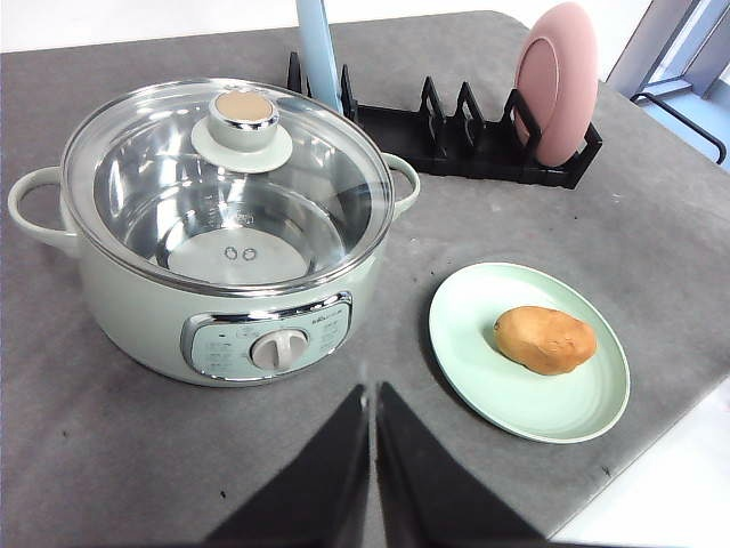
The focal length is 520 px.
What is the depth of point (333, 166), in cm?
48.0
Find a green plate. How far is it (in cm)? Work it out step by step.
Pixel: (568, 408)
Edge pixels: (431, 304), (626, 402)
Apparent span = sqrt((626 - 431)^2 + (402 - 304)^2) = 218 px
Physical span ≈ 20.0 cm
Distance from the camera = focal length * physical span / apparent span = 520 * 20.0 / 218 = 47.7 cm
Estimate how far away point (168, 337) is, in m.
0.358
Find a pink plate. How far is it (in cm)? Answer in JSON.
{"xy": [556, 79], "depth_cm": 62.2}
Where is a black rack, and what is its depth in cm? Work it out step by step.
Pixel: (468, 145)
Edge pixels: (462, 175), (473, 96)
Apparent span = sqrt((473 - 462)^2 + (175 - 96)^2) = 80 px
Physical span ≈ 11.2 cm
Distance from the camera = focal length * physical span / apparent span = 520 * 11.2 / 80 = 72.8 cm
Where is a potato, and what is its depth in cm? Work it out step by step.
Pixel: (538, 337)
Edge pixels: (498, 318), (586, 359)
Apparent span = sqrt((586 - 498)^2 + (359 - 318)^2) = 97 px
Physical span ≈ 8.7 cm
Distance from the camera = focal length * physical span / apparent span = 520 * 8.7 / 97 = 46.6 cm
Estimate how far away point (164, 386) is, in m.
0.422
